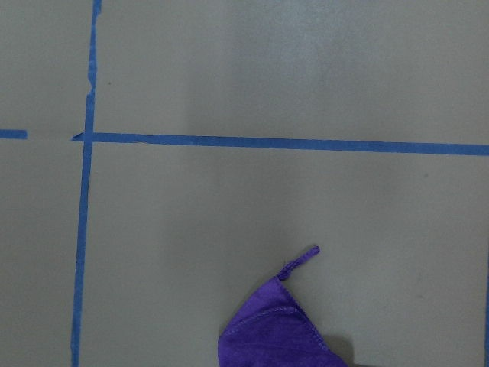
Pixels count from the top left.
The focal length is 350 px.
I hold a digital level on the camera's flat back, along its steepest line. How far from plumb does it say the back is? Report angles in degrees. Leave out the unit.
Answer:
83
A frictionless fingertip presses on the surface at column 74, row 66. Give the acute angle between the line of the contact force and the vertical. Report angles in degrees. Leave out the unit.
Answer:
0
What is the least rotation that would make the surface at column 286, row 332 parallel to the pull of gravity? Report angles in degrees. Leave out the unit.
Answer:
88
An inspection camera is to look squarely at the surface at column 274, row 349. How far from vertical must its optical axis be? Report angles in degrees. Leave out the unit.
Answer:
76
